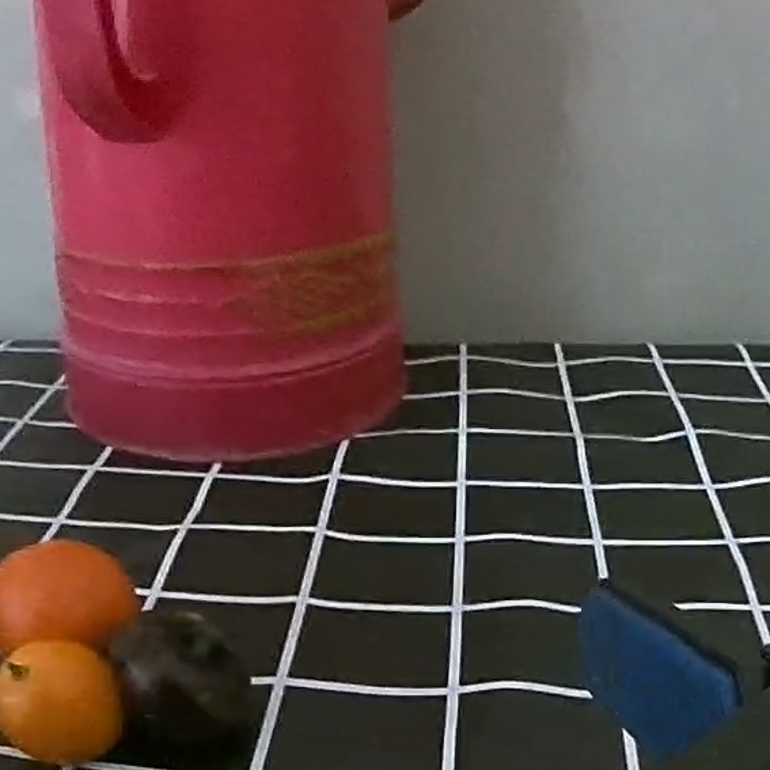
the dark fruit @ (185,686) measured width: 3.0 cm.
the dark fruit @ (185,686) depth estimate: 23.1 cm.
